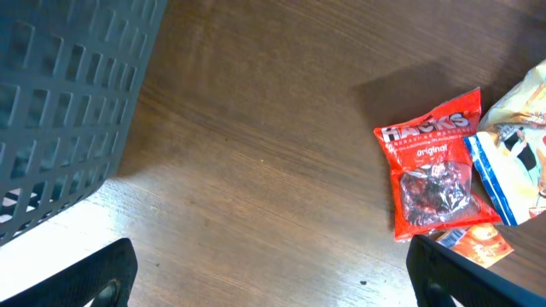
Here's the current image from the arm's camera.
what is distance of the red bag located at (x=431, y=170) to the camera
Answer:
30.4 cm.
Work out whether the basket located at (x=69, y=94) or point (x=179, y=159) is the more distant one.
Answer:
Point (x=179, y=159).
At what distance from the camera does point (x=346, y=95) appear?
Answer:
33.8 cm.
